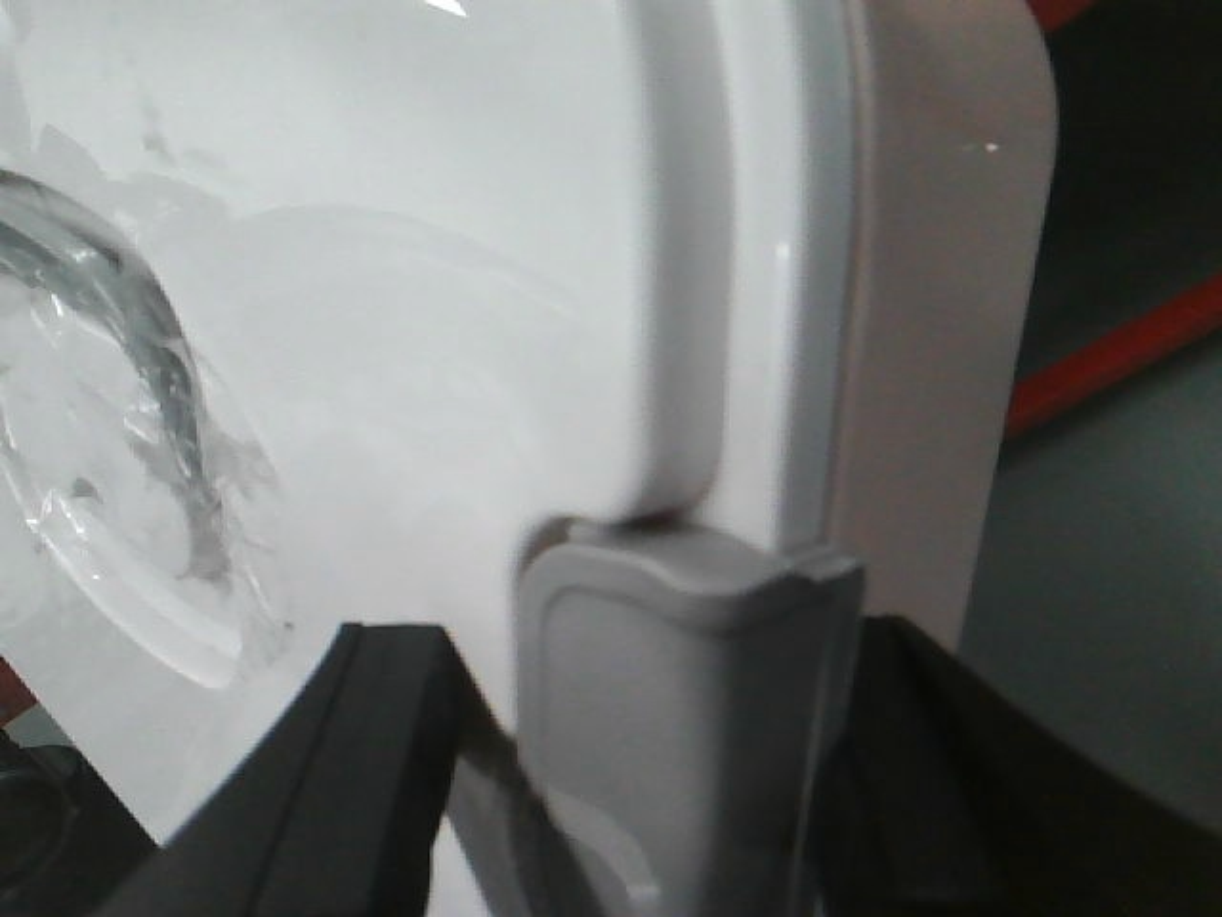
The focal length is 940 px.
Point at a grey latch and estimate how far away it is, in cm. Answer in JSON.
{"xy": [684, 660], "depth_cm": 8.4}
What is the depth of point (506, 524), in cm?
10.9
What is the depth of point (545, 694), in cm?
9.9
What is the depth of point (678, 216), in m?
0.084
